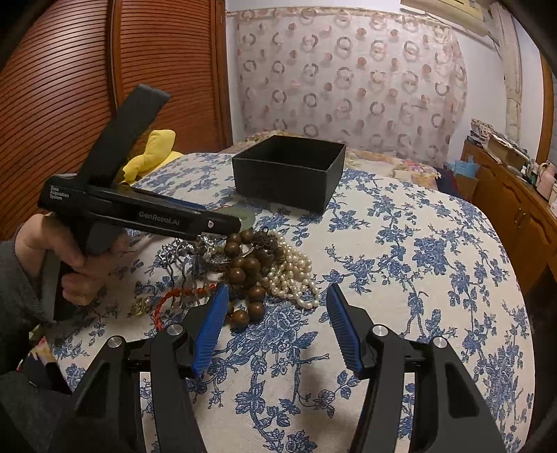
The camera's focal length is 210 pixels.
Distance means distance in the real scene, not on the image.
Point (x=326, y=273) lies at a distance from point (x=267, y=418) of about 13cm.
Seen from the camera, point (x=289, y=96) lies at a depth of 182cm.
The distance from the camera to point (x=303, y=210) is 27cm.
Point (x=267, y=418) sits 10cm from the camera.
